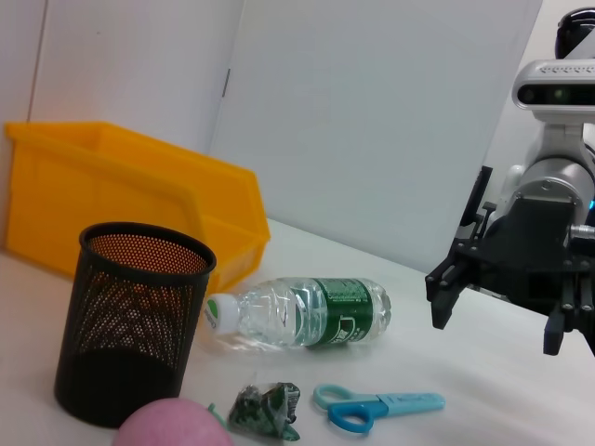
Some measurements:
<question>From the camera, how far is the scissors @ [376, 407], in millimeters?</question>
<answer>Approximately 429 mm</answer>
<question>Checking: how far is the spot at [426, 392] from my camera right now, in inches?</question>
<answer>Approximately 19.4 in</answer>
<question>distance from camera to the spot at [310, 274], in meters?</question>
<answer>Approximately 0.691 m</answer>
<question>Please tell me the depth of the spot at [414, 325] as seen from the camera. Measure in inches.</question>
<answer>Approximately 24.8 in</answer>
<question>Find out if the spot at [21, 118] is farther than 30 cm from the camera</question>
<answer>Yes</answer>
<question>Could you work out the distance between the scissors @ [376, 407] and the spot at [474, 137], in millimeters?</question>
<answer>Approximately 484 mm</answer>
